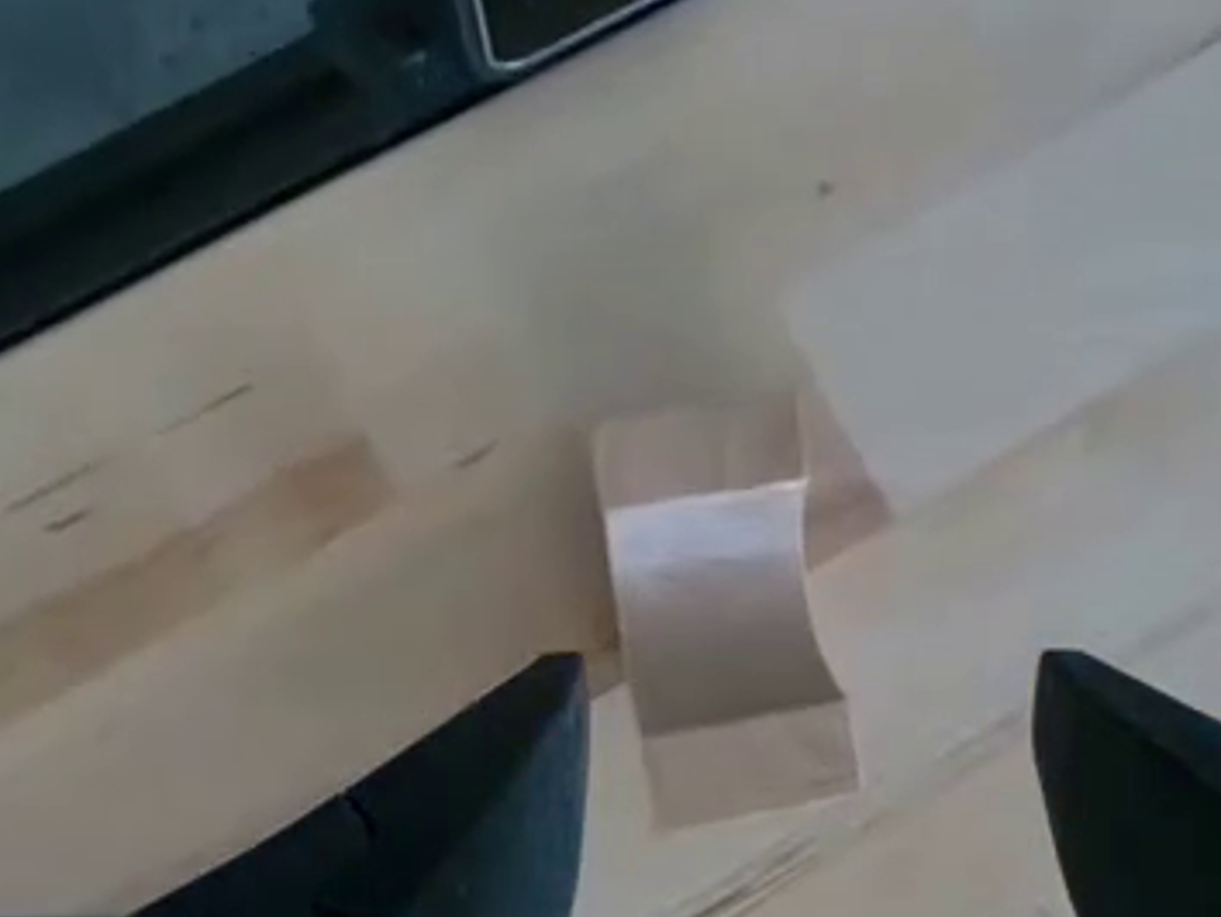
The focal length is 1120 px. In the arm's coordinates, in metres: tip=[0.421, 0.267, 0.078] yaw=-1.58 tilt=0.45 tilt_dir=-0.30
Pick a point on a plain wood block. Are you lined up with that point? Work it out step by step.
Plain wood block: at (722, 601)
Going straight down, the gripper lands at: (734, 657)
Offset right in the image ≈ -0.002 m
Offset up in the image ≈ 0.009 m
Image right, in the arm's axes = (cos(yaw), sin(yaw)) = (cos(-1.58), sin(-1.58)) = (-0.009, -1.000)
Image up, in the arm's axes = (-sin(yaw), cos(yaw)) = (1.000, -0.009)
Move = offset right × image right + offset up × image up = -0.002 × (-0.009, -1.000) + 0.009 × (1.000, -0.009) = (0.009, 0.002) m
Goal = tip + move = (0.421, 0.267) + (0.009, 0.002) = (0.430, 0.269) m
Distance to move = √(0.009² + 0.002²) = 0.009 m
Lined up (within 0.02 m)? 0.009 < 0.02, so yes
